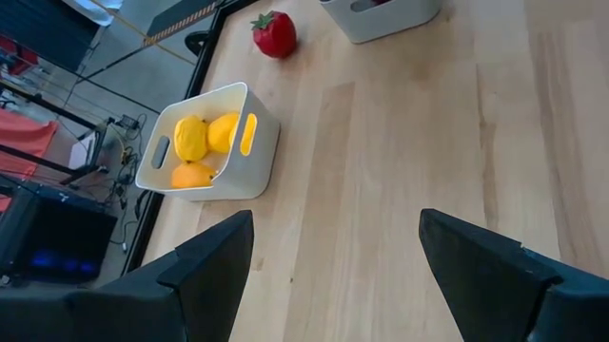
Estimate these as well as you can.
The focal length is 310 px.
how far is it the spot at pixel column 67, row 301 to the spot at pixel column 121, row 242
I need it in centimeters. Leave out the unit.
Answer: 247.9
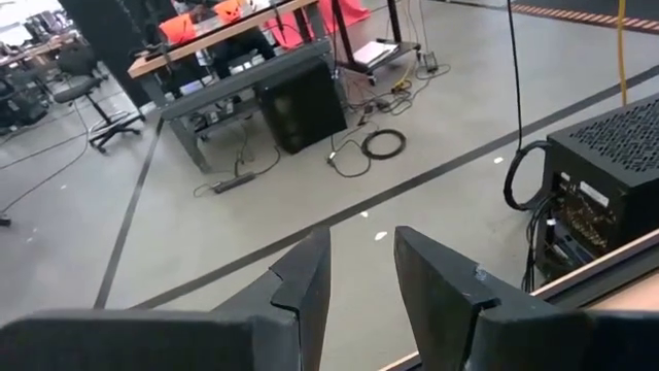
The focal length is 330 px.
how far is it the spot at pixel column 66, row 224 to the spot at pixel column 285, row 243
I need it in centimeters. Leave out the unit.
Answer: 200.4
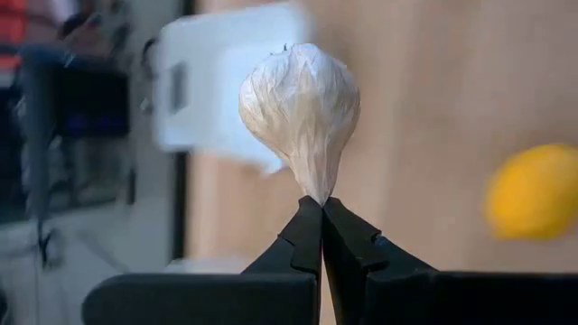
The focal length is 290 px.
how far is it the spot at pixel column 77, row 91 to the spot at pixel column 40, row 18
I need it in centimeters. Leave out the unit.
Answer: 94.0
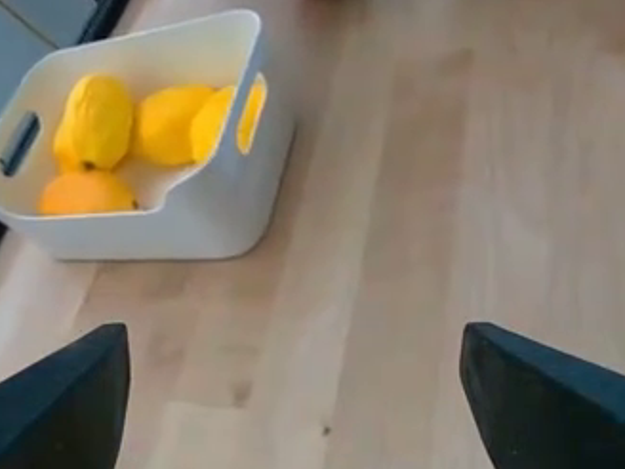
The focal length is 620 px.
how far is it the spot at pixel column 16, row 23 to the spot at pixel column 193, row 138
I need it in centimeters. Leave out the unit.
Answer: 283.6
